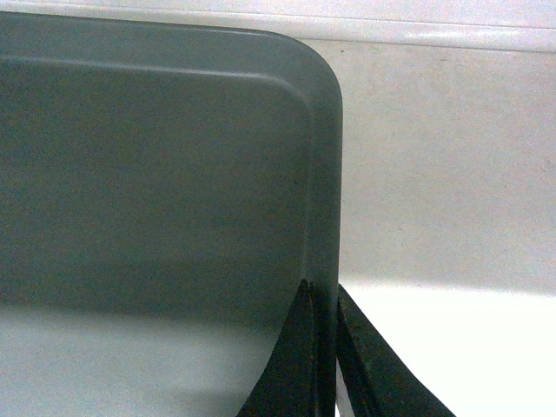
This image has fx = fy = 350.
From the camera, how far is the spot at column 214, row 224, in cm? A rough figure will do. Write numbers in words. Twelve centimetres.
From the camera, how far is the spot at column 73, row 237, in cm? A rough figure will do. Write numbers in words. Eleven centimetres.
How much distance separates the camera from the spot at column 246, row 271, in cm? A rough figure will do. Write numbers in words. Eleven centimetres.
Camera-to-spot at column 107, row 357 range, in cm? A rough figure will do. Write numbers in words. Ten centimetres.
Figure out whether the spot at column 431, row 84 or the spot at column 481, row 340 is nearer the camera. The spot at column 481, row 340.
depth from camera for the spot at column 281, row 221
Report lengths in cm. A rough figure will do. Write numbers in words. Twelve centimetres.
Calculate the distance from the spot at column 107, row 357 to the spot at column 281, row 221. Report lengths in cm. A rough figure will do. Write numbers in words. Six centimetres.
